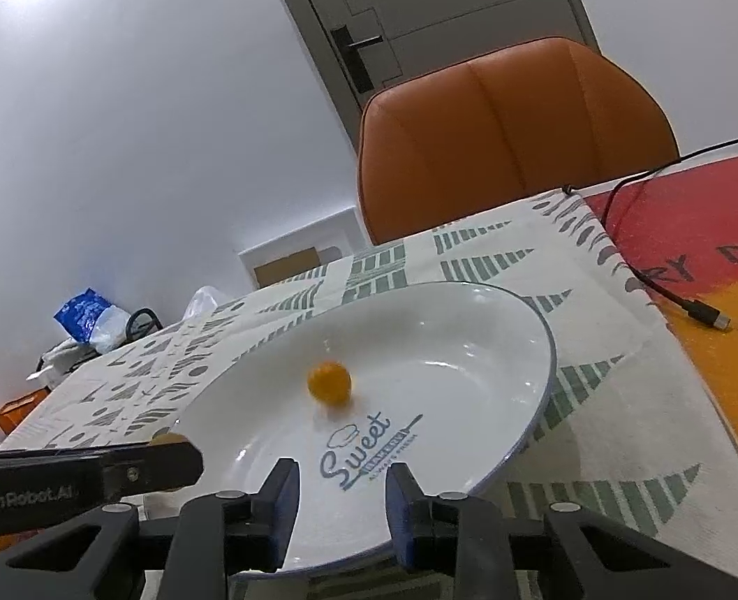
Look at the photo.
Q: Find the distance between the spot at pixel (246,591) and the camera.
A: Approx. 19.1 cm
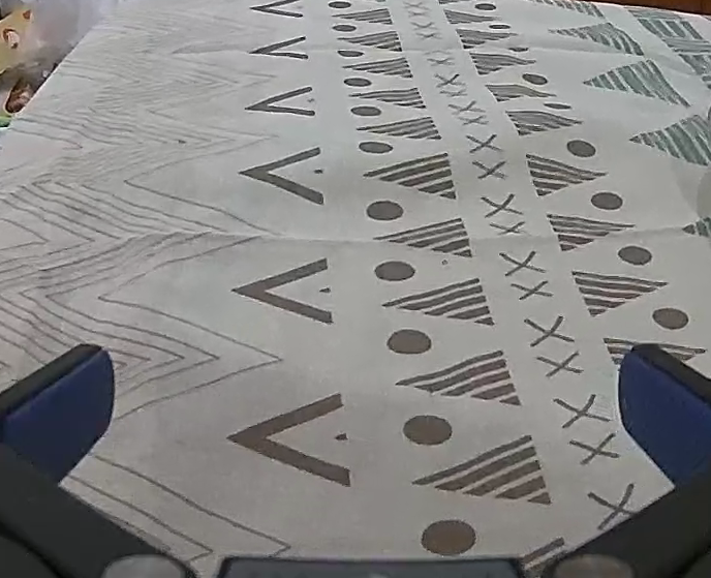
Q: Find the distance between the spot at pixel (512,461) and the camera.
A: Approx. 27.9 cm
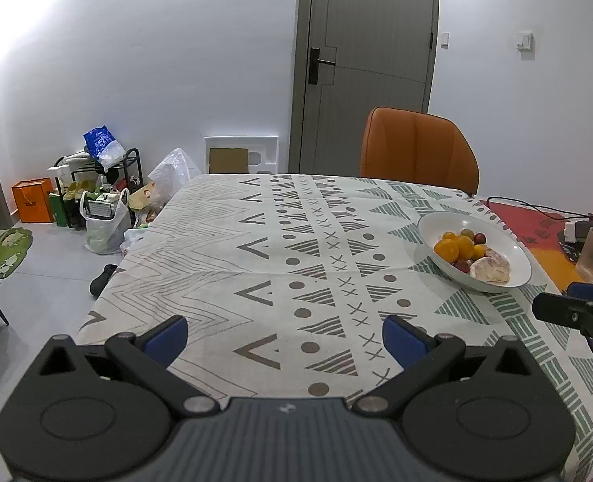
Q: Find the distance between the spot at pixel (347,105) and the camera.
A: Approx. 167.0 cm
